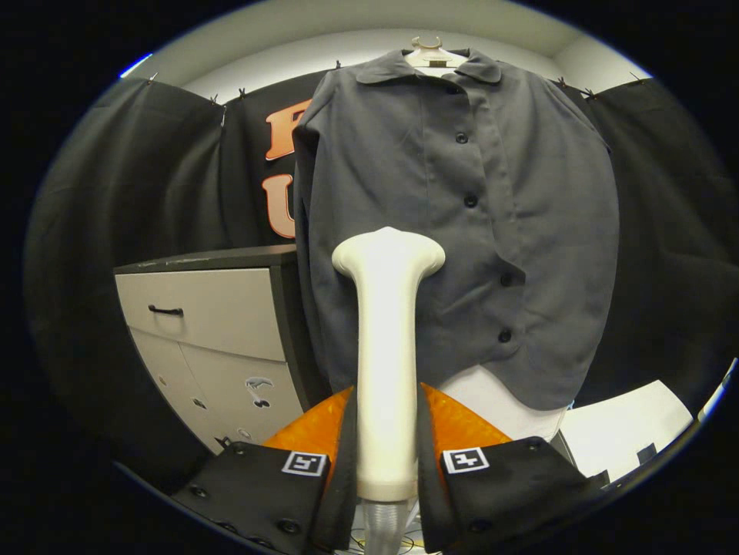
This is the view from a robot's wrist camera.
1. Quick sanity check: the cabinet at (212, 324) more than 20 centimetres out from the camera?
yes
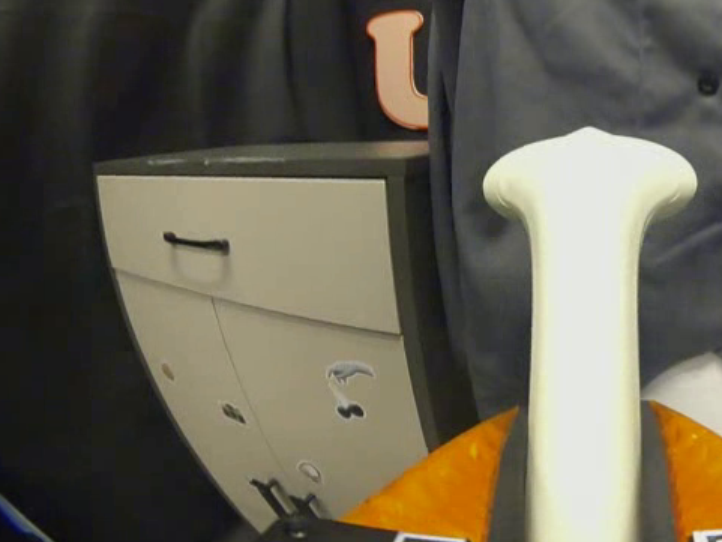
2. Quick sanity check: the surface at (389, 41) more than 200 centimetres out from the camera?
no
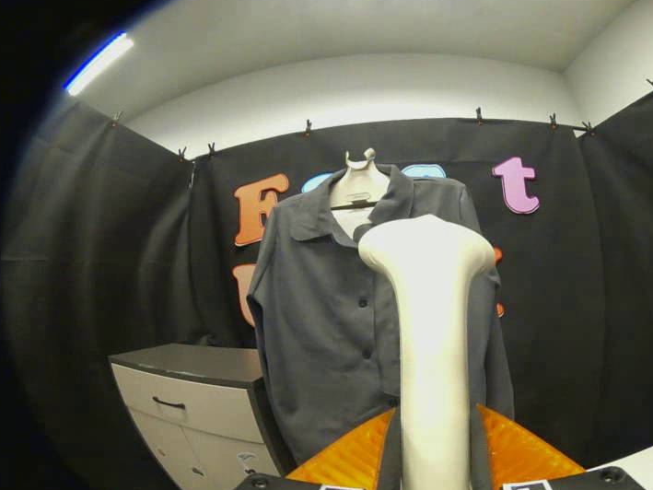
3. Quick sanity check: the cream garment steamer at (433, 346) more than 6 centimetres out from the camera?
yes
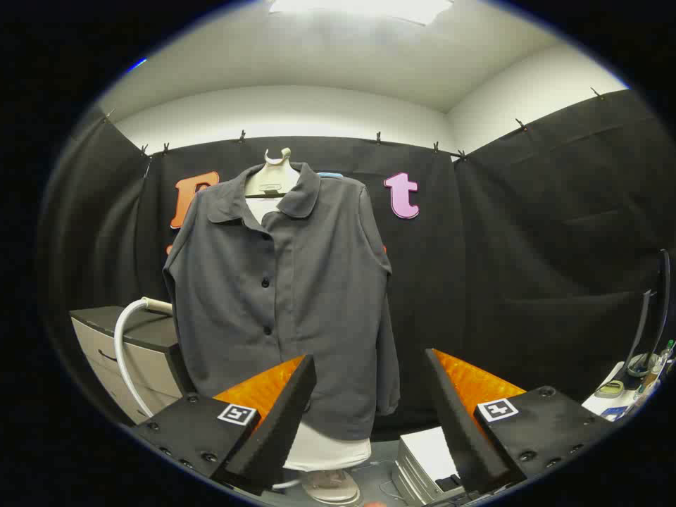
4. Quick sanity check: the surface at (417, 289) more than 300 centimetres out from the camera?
no
